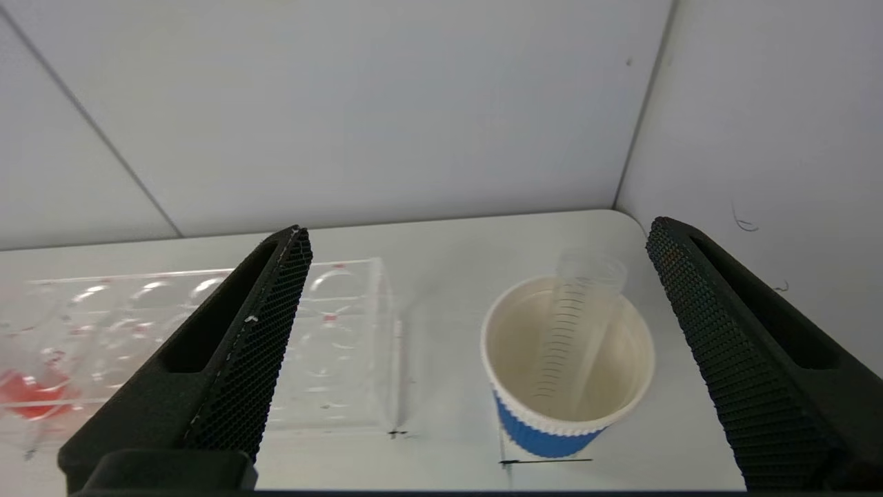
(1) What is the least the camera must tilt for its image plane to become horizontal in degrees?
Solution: 41 degrees.
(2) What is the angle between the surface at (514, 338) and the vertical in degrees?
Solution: 50 degrees.
